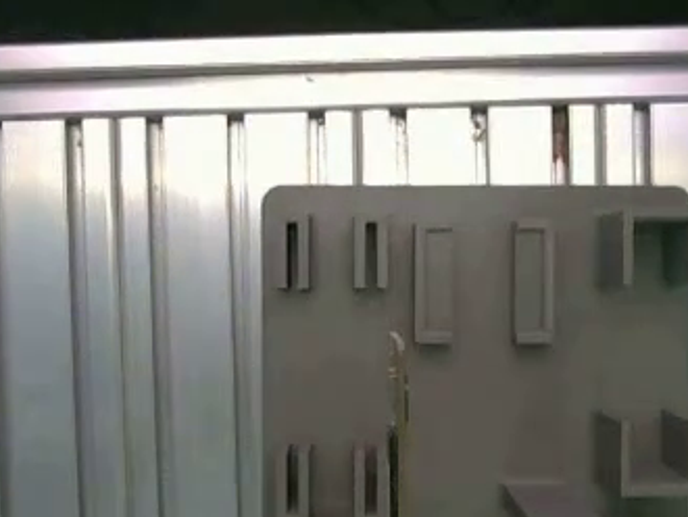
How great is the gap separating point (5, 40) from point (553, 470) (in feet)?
3.74

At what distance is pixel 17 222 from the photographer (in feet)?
1.34

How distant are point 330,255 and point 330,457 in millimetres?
98

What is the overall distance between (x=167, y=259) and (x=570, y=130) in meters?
0.21

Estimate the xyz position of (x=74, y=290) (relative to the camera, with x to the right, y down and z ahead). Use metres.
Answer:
(-0.134, 0.016, 0.409)

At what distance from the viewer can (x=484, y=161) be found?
40.8 cm

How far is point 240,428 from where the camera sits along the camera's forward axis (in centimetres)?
40.5

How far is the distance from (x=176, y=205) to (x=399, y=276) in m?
0.12

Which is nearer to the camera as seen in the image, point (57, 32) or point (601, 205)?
point (601, 205)

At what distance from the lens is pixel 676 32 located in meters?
0.41

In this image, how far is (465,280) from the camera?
397 mm

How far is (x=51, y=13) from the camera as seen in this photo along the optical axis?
49.38 inches

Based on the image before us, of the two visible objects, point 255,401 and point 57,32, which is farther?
point 57,32

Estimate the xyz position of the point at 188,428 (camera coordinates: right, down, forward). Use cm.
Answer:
(-7.7, 8.4, 40.6)

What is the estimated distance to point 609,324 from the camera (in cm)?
39.6

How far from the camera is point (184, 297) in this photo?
0.41 m

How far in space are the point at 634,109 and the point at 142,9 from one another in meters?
1.00

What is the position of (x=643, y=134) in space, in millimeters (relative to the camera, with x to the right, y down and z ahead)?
(147, -61, 409)

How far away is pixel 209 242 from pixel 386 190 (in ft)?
0.30

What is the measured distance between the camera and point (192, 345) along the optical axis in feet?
1.33
